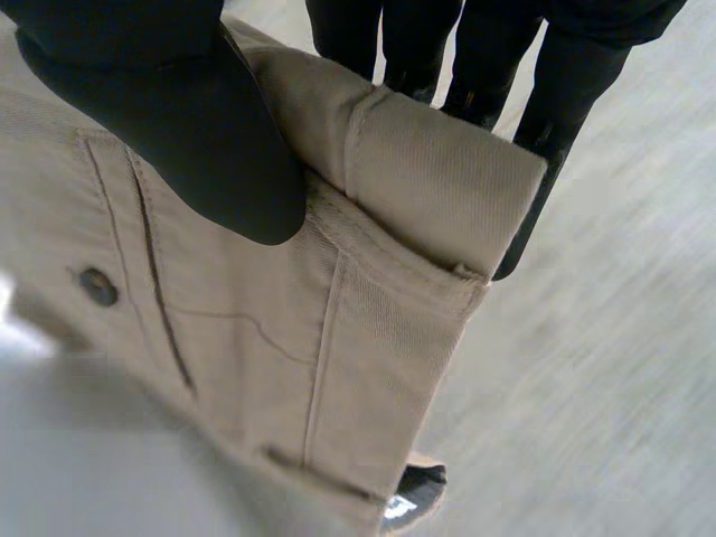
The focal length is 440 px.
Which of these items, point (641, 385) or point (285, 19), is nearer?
point (641, 385)

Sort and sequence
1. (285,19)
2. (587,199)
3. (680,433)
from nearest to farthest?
(680,433) → (587,199) → (285,19)

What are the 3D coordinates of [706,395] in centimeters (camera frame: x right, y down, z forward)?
(35.2, 13.0, 43.5)

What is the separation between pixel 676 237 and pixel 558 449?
271 mm

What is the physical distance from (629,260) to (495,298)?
0.506 ft

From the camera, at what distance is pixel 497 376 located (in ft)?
1.600

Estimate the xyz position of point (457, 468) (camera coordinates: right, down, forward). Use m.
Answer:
(0.109, 0.216, 0.466)

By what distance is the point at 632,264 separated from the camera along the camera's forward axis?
0.493 metres

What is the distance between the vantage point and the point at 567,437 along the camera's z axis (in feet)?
1.484

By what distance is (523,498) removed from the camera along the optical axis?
444 millimetres

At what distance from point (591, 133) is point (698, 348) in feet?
0.915

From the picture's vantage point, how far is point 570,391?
1.529ft

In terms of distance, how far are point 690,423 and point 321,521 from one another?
390mm

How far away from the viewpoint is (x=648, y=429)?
0.438 metres

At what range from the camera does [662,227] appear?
0.497 metres

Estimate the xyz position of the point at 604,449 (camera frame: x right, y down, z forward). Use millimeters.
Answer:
(254, 187, 442)

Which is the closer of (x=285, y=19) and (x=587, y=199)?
(x=587, y=199)

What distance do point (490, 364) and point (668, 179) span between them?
11.96 inches

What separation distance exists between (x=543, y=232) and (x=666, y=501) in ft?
0.974

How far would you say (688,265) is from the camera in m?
0.477

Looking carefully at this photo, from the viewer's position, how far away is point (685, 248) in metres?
0.484

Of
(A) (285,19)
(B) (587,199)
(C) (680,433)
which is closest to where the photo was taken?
(C) (680,433)
